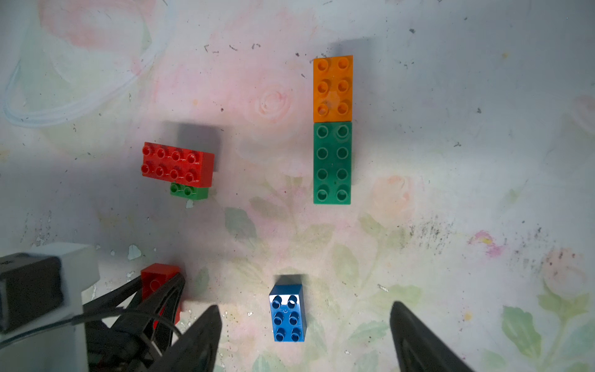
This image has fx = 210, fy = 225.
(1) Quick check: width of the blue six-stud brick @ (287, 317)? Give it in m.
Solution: I'd say 0.035m.
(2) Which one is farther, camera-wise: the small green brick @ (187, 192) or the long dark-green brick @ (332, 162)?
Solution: I think the small green brick.
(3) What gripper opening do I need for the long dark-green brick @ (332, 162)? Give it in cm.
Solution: Looks like 3.1cm.
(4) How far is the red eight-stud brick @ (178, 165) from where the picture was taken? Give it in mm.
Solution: Looks like 200mm.
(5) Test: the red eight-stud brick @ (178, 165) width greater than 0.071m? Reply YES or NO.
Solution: NO
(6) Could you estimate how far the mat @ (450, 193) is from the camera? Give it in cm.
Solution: 19.8cm from the camera.
